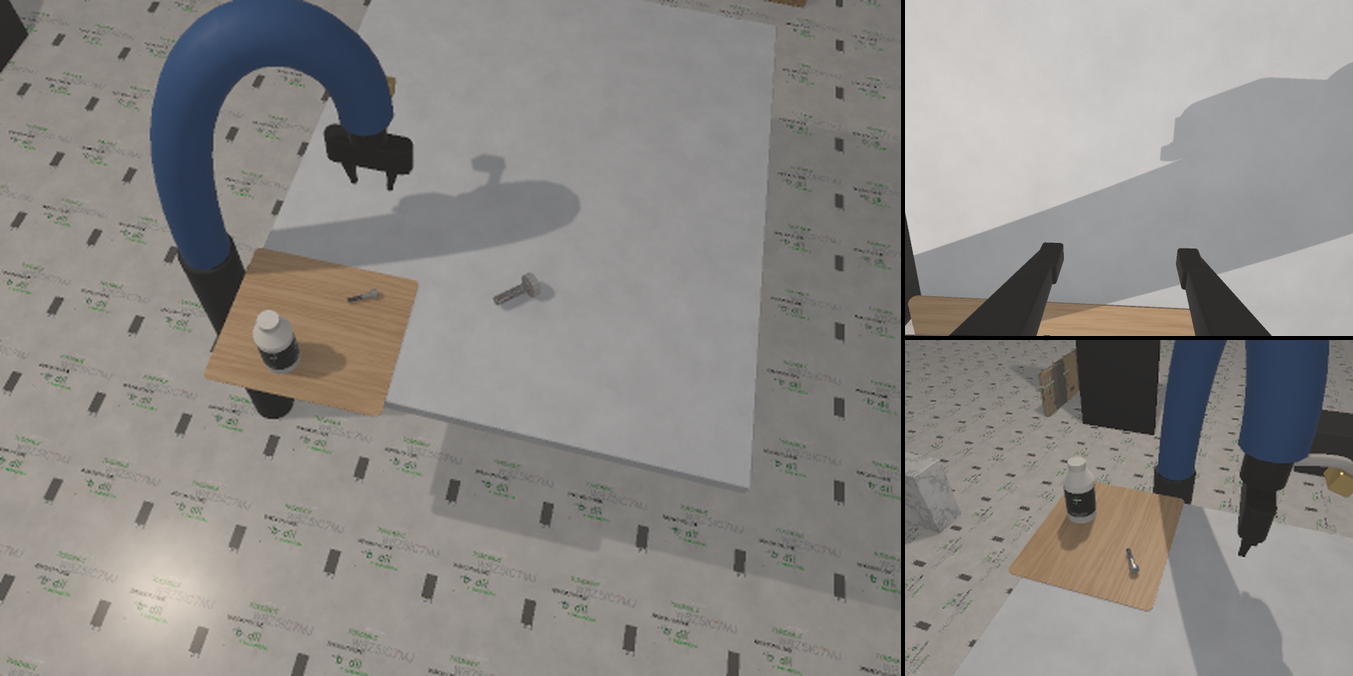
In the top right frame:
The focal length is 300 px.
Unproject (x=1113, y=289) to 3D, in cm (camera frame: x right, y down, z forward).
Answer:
(-1.3, 9.6, 24.0)

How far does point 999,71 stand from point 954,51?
2.8cm

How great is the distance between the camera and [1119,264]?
0.762 ft

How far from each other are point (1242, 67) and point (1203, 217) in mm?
102

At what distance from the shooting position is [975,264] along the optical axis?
233mm

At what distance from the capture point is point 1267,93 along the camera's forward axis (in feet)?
0.626

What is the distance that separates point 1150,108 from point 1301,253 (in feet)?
0.514

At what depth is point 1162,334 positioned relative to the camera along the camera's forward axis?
0.253 meters

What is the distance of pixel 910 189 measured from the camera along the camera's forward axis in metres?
0.212

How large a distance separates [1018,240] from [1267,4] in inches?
8.81

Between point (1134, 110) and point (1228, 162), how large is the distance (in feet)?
0.236

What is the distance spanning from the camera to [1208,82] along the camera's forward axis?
0.188 m

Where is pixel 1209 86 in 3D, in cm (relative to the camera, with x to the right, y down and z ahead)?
(5.0, -5.0, 18.9)

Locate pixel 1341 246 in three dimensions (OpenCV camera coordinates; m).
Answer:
(0.156, 0.058, 0.227)

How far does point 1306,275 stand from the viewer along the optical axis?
235 millimetres

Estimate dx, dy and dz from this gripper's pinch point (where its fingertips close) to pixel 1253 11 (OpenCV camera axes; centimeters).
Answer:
(7.5, -12.7, 4.3)

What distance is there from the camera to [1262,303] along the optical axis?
244mm

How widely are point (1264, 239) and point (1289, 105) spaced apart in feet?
0.319

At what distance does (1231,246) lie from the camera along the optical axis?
8.93 inches

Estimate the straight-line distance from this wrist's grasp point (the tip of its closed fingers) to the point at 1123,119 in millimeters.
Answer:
94
